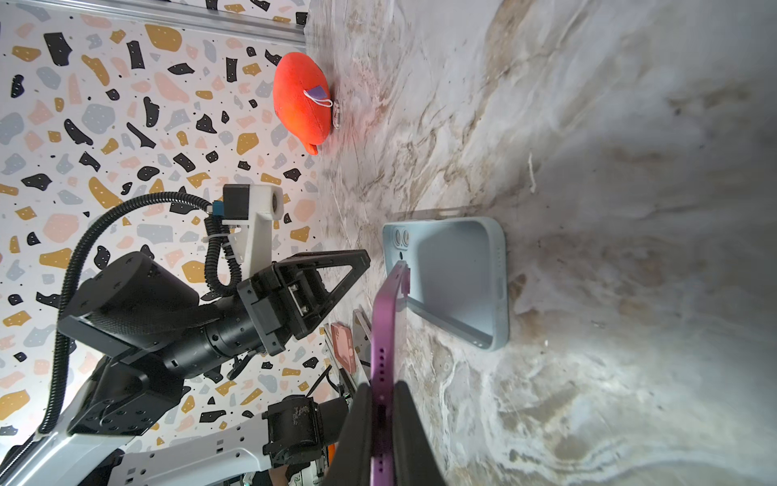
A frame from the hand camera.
how long the orange plush toy is?

roughly 19.4 cm

Say the depth of the orange plush toy.

roughly 41.4 cm

Could you tell me the width of the orange plush toy?

roughly 9.1 cm

